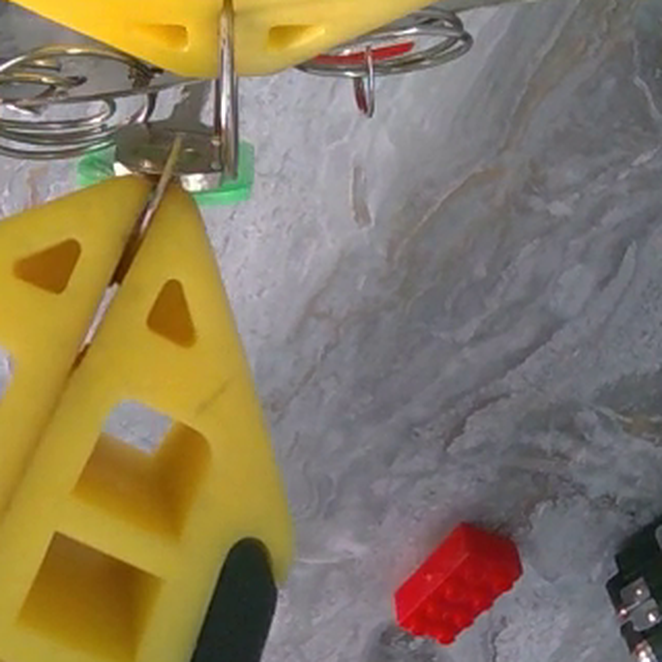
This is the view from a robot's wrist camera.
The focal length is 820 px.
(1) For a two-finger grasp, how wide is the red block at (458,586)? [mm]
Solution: 35
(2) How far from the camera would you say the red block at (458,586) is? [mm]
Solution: 385
